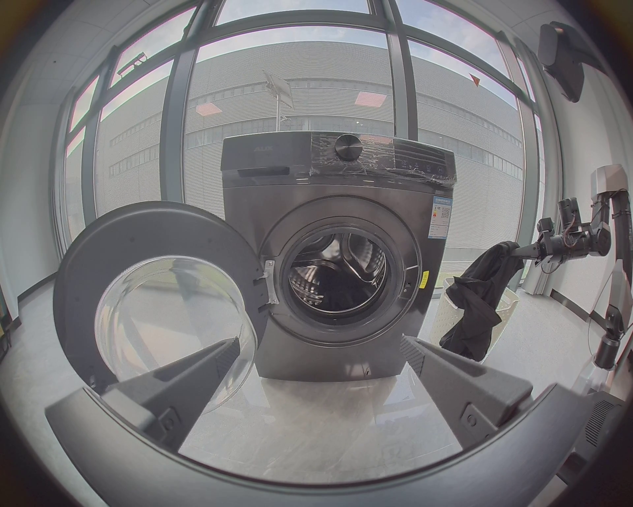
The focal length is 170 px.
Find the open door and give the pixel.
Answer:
(158, 297)

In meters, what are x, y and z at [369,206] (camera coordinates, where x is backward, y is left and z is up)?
(-0.382, -0.125, 0.109)

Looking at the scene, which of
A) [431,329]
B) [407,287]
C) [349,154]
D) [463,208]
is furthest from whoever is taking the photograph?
[463,208]

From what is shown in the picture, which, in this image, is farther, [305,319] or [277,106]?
[277,106]

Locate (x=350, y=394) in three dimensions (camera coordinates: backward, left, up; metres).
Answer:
(-0.541, -0.136, -0.550)

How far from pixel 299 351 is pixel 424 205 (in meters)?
0.575

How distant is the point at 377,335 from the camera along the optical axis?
1.656ft

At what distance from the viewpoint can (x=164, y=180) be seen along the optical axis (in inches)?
32.06

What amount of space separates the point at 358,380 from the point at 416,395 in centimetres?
25.1

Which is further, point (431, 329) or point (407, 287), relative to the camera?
point (431, 329)

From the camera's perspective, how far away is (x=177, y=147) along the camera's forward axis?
2.774ft

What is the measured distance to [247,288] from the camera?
1.191 ft

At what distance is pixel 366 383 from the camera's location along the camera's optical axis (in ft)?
1.925

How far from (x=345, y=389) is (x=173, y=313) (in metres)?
0.657

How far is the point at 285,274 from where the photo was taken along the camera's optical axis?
1.449ft

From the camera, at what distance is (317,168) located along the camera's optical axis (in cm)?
34.7

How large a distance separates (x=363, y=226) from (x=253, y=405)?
0.721 meters

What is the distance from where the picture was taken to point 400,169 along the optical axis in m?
0.342
